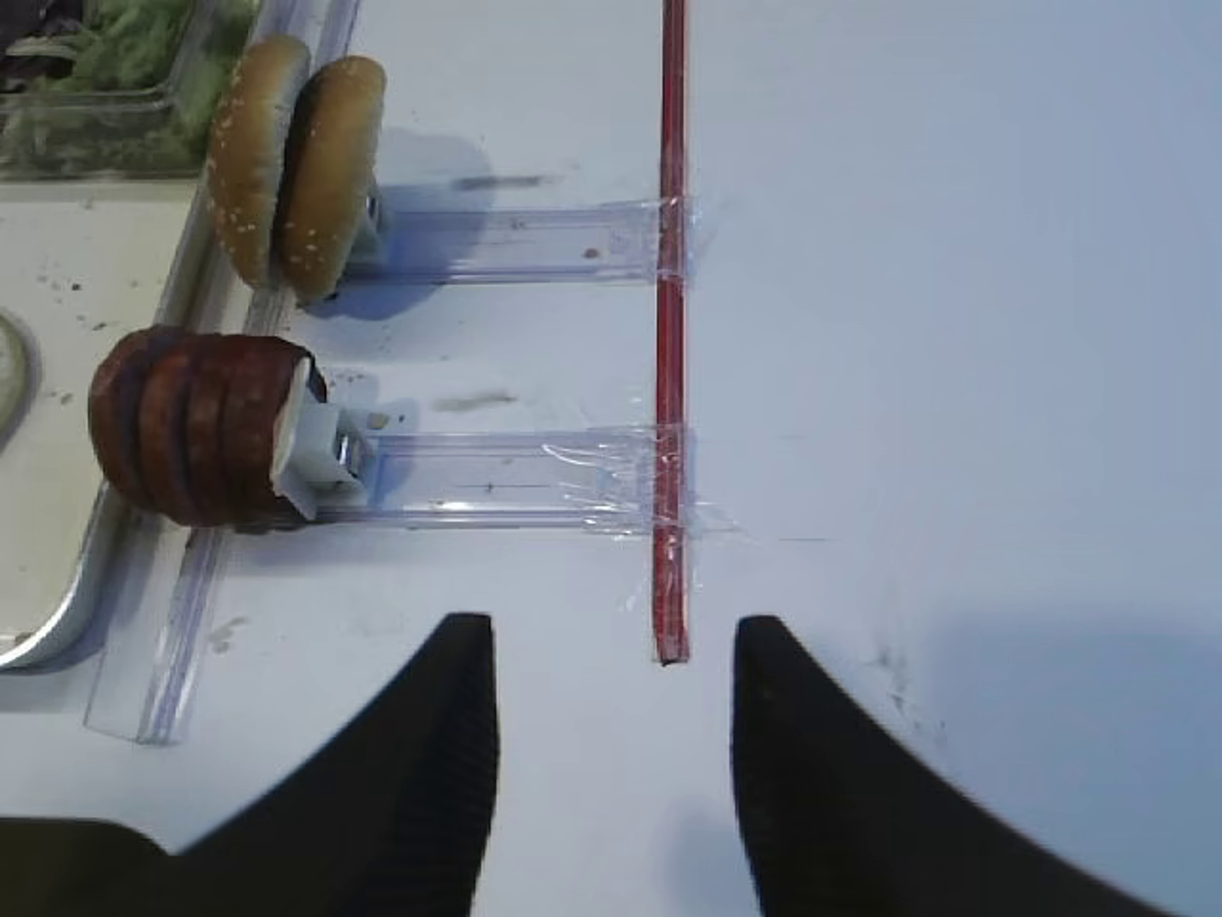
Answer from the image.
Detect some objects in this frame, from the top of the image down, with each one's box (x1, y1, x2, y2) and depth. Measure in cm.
- clear container with lettuce: [0, 0, 260, 180]; 39.9 cm
- red stick: [651, 0, 689, 665]; 31.5 cm
- sesame burger bun: [206, 34, 311, 288]; 30.6 cm
- sesame burger bun: [277, 55, 386, 302]; 31.5 cm
- white tray: [0, 183, 191, 669]; 39.9 cm
- clear plastic rail: [344, 201, 684, 285]; 38.7 cm
- brown burger patty: [88, 325, 183, 510]; 28.4 cm
- brown burger patty: [139, 336, 218, 525]; 29.0 cm
- brown burger patty: [185, 336, 248, 523]; 29.7 cm
- brown burger patty: [221, 338, 309, 522]; 30.0 cm

